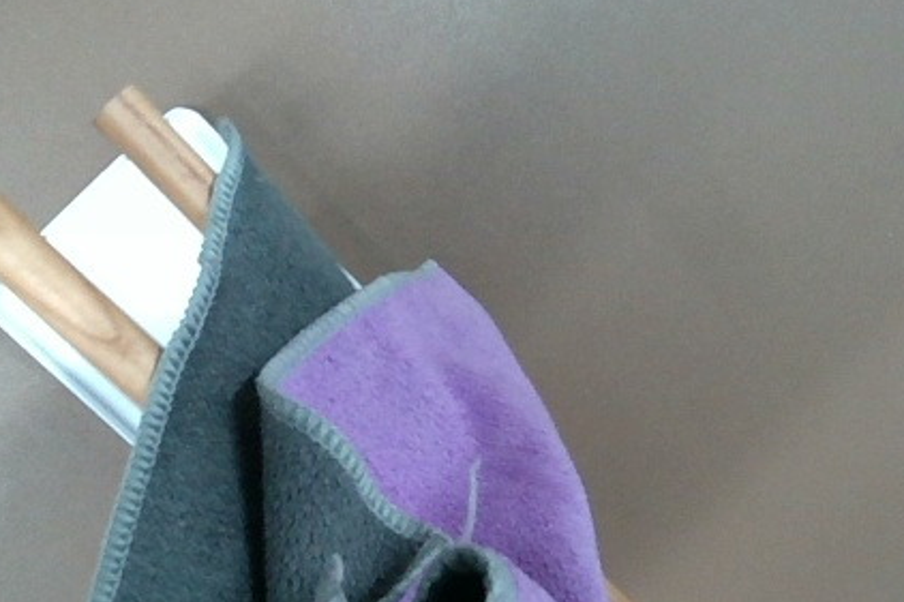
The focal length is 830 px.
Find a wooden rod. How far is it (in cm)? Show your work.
Location: (1, 238)
Endpoints: (42, 319), (82, 277)
Apparent span = √((82 − 42)² + (319 − 277)²) = 58 px
True span ≈ 1.3 cm
Distance from the camera = focal length × true span ÷ apparent span = 830 × 1.3 ÷ 58 = 18.6 cm
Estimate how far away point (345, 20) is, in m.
0.323
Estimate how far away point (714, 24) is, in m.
0.362
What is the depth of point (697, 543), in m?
0.395
